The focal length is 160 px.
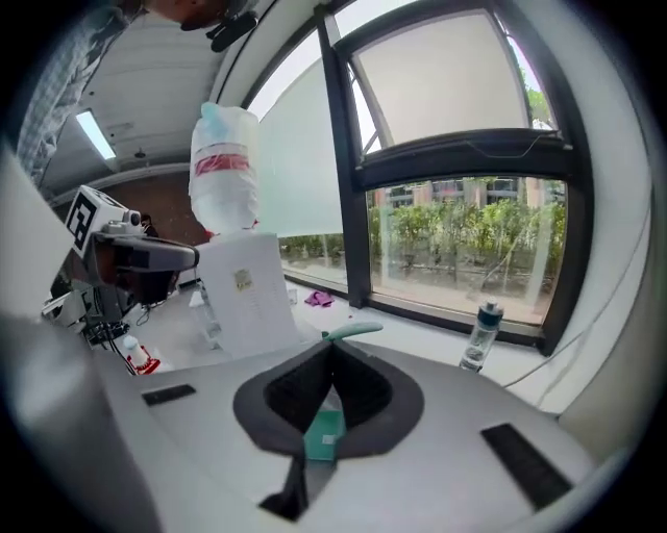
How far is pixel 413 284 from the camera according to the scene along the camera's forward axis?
29.18 inches

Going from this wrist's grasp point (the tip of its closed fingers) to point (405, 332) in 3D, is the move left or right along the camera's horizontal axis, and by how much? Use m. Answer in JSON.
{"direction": "right", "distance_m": 0.310}

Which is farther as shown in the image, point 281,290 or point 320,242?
point 320,242

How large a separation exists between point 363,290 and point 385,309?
0.485 feet

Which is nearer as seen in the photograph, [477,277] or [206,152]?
[206,152]

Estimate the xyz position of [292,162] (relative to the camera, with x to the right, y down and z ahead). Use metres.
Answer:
(-0.309, -0.761, 1.036)

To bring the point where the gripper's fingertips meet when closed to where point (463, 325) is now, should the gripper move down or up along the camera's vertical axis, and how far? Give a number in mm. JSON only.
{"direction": "down", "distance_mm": 191}

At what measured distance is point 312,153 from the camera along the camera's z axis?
0.874m

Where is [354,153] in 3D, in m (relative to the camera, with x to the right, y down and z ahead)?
(0.094, -0.495, 0.611)

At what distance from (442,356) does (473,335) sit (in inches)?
6.38

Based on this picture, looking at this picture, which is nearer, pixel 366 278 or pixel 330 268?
pixel 366 278

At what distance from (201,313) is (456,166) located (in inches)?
64.99

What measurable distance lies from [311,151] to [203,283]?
0.953 metres

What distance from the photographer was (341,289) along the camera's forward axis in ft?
3.162

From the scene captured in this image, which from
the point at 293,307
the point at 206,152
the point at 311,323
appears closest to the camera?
the point at 206,152

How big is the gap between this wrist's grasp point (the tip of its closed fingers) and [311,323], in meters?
0.696

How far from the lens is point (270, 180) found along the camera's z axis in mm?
1307

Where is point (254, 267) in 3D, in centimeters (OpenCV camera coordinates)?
(-26.2, 0.8, 49.0)

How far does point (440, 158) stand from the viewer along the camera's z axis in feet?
1.359

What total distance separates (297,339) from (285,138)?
4.557 ft

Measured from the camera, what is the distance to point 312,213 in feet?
3.433

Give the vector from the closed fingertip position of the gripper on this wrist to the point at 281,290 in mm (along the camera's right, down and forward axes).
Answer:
(-189, 46, 468)

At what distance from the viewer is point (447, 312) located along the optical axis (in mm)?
584

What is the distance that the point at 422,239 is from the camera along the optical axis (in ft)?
2.128

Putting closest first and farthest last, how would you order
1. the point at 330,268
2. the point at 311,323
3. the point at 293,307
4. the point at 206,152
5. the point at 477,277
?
1. the point at 206,152
2. the point at 477,277
3. the point at 311,323
4. the point at 293,307
5. the point at 330,268

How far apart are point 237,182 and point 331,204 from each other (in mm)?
559

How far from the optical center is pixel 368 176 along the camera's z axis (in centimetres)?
62.0
